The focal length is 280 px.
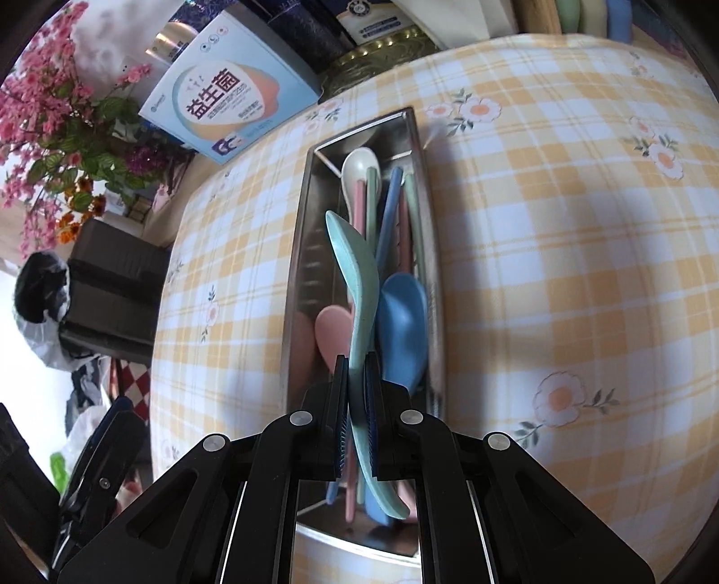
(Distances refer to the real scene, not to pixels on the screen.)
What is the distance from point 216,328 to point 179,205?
1.785ft

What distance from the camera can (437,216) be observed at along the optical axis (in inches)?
7.08

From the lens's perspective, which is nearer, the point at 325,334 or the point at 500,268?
the point at 500,268

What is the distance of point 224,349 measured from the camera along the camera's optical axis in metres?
0.260

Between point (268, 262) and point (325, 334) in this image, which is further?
point (268, 262)

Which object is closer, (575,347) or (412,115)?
(575,347)

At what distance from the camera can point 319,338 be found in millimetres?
180

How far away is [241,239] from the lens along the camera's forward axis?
0.300 metres

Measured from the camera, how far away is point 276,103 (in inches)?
14.63

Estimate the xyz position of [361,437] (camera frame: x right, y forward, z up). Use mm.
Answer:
(3, 101, -56)

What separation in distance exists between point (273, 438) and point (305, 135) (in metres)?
0.341

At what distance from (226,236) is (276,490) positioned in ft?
1.102

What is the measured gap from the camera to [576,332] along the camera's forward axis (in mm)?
115

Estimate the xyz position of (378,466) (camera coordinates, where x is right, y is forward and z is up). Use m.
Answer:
(0.006, 0.062, -0.044)

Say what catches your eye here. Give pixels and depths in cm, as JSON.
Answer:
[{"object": "teal spoon", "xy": [357, 288], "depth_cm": 12.0}, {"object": "metal tray", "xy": [300, 252], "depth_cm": 18.2}]

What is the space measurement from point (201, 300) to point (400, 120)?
30.1 cm

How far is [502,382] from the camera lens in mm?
131

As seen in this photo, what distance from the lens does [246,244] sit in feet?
0.953
